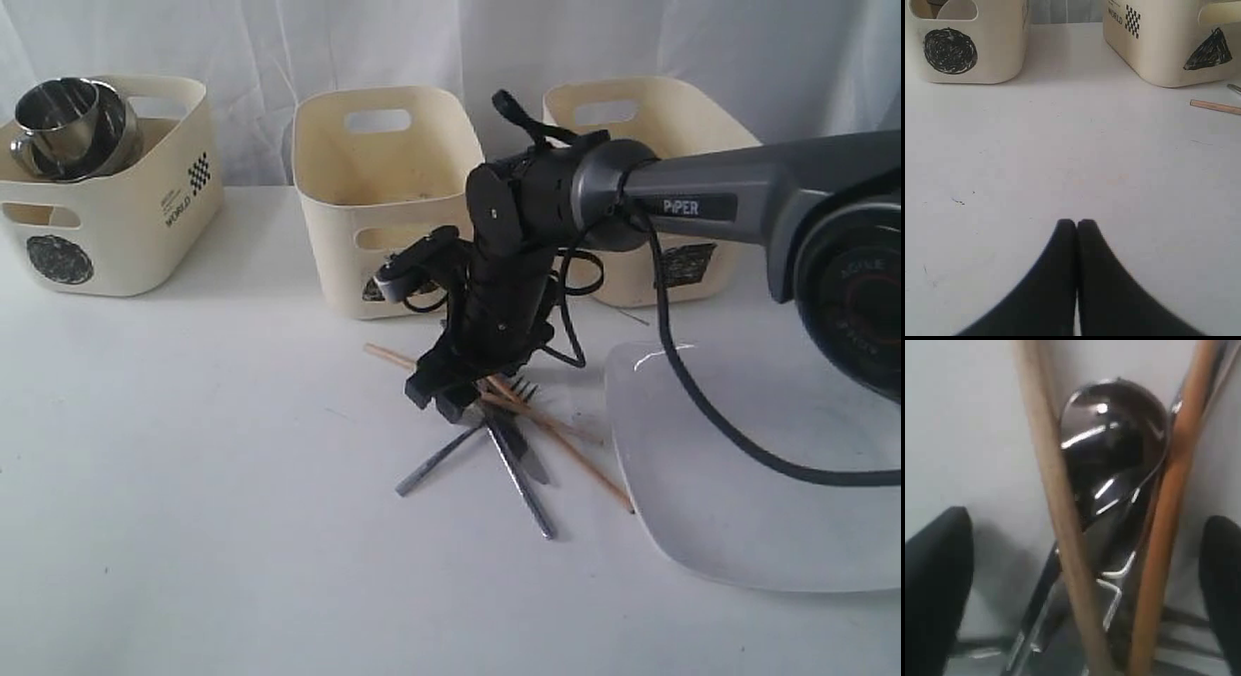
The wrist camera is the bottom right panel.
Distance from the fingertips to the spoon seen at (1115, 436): 1.6 in.
